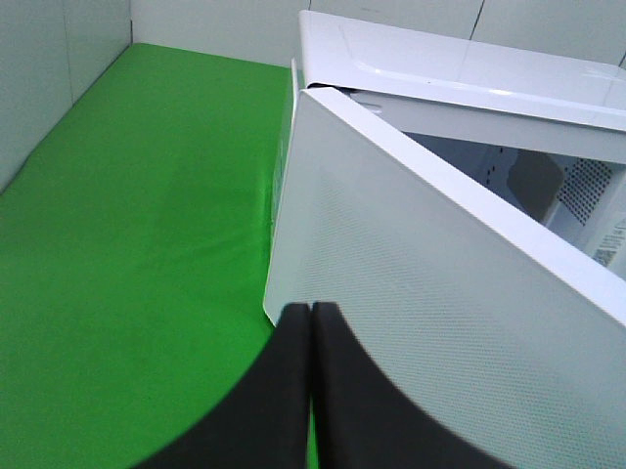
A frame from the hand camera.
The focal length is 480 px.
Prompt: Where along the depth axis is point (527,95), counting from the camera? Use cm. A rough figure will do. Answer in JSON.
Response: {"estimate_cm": 40}

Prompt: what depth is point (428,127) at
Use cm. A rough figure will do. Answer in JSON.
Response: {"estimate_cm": 37}

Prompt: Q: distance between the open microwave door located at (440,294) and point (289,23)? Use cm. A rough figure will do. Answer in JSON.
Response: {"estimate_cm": 89}

